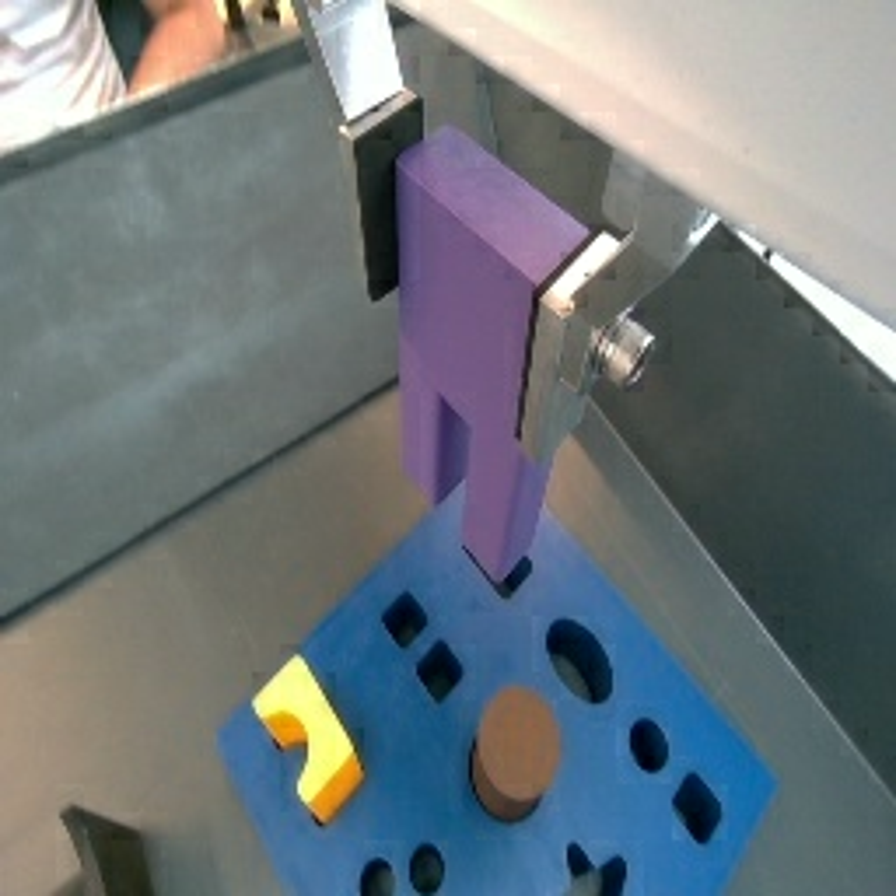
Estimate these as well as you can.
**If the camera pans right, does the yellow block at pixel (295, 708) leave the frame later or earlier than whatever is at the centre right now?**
Earlier.

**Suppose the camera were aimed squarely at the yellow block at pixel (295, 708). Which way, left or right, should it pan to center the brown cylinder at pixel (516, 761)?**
Right.

